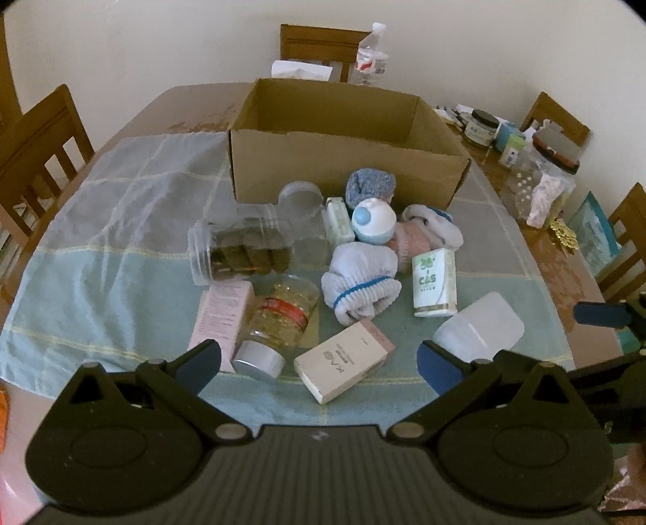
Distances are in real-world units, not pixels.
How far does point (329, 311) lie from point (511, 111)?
61.69 inches

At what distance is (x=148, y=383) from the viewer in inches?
2.99

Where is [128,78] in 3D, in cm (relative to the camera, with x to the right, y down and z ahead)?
(-92.2, -93.1, 100.2)

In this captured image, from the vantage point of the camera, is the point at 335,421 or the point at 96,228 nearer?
the point at 335,421

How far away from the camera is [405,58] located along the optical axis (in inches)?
40.41

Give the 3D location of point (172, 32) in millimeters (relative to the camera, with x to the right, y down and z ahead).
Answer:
(-639, -1034, 874)

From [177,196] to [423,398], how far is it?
0.382 meters

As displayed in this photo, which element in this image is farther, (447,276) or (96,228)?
(96,228)

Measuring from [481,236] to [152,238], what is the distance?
441mm

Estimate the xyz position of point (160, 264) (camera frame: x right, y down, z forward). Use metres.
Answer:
(-0.178, -0.008, 0.303)

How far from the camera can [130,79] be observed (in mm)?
1012

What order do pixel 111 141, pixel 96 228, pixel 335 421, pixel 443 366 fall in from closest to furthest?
pixel 443 366
pixel 335 421
pixel 96 228
pixel 111 141

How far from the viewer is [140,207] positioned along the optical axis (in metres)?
0.350

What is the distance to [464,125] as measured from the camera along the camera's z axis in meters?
0.642

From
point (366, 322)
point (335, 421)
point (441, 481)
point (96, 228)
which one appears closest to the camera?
point (441, 481)

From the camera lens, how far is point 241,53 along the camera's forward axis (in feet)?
3.314

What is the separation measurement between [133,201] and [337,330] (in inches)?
12.93

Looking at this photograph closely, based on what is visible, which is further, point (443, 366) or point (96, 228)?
point (96, 228)

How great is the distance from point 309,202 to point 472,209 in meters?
0.272

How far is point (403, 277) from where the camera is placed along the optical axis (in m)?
0.330

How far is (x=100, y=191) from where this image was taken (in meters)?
0.370

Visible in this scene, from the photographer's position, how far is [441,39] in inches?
36.63

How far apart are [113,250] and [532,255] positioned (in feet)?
1.928
